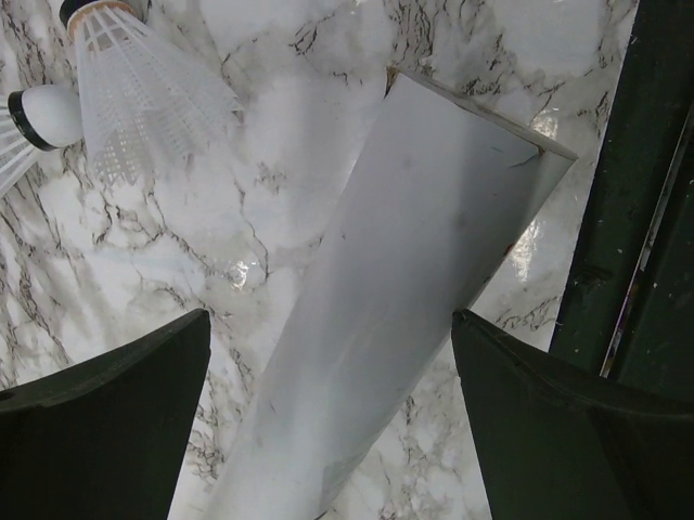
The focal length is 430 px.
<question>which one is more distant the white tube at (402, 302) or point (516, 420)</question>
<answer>the white tube at (402, 302)</answer>
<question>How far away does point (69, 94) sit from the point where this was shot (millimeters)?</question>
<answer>about 188 mm</answer>
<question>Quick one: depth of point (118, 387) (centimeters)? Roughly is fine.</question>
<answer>about 9 cm</answer>
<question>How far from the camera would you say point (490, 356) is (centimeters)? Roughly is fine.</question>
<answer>about 11 cm</answer>
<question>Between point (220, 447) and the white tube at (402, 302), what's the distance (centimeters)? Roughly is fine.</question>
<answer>about 22 cm</answer>
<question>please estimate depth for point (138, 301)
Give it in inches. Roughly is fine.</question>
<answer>about 10 in</answer>
